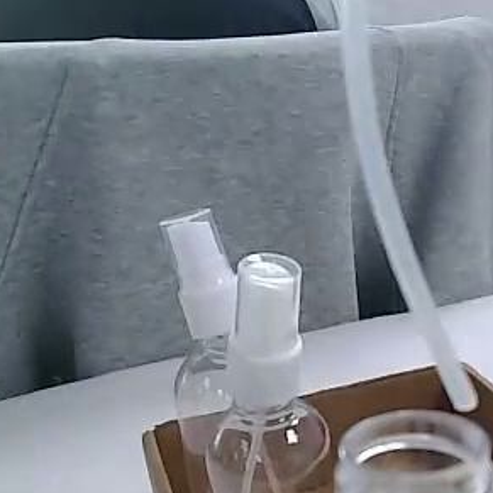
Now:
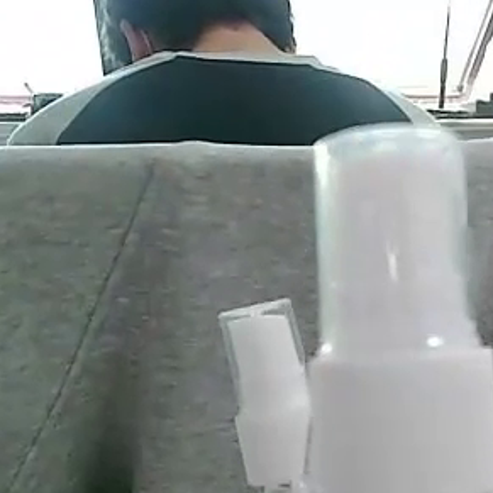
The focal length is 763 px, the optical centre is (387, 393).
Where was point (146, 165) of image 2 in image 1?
[61, 65]
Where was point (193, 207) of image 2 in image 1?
[107, 102]
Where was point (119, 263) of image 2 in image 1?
[44, 151]
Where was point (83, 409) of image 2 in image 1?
[25, 277]
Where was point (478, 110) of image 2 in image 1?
out of view
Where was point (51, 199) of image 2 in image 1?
out of view
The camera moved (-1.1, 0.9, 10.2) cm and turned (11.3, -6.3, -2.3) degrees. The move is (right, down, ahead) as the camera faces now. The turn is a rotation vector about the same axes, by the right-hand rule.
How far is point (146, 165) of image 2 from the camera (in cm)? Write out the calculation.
In image 1: (61, 65)
Lens distortion: small
With the camera's turn undone = (61, 65) rotated by (-11.3, 6.3, 2.3) degrees = (182, 230)
Shift in y = 230 − 165 = 65 px
Pixels from centre = 230 − 393 = -163 px
Depth = (focal length × move down − pixels from centre × move ahead) / shift = (763 × 0.9 − (-163) × 10.2) / 65 = (686.7 − (-1662.6)) / 65 = 2349.3 / 65 = 36.1 cm
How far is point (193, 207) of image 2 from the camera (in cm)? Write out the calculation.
In image 1: (107, 102)
Lens distortion: small
With the camera's turn undone = (107, 102) rotated by (-11.3, 6.3, 2.3) degrees = (219, 262)
Shift in y = 262 − 207 = 55 px
Pixels from centre = 262 − 393 = -131 px
Depth = (focal length × move down − pixels from centre × move ahead) / shift = (763 × 0.9 − (-131) × 10.2) / 55 = (686.7 − (-1336.2)) / 55 = 2022.9 / 55 = 36.8 cm
